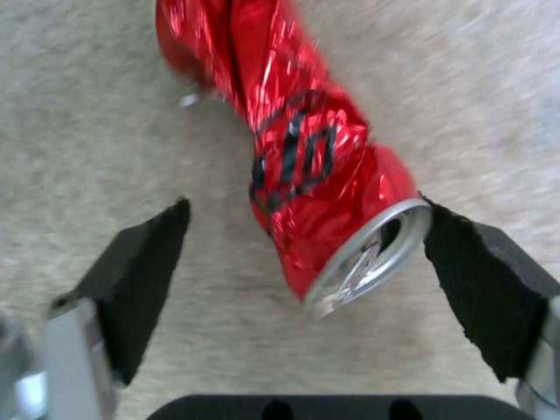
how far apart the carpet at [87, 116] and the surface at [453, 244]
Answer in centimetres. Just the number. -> 16
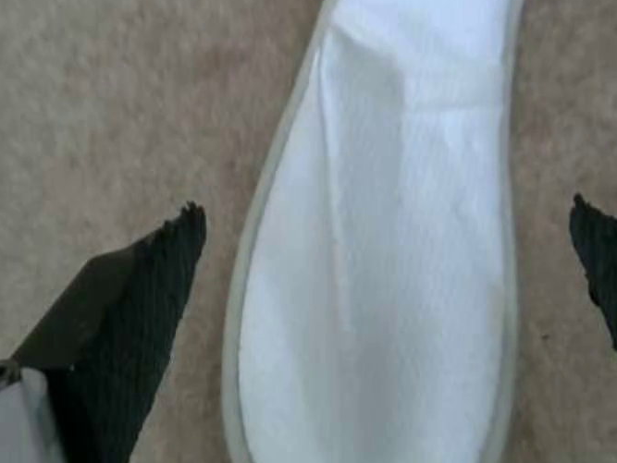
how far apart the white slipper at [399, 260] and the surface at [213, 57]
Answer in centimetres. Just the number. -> 12
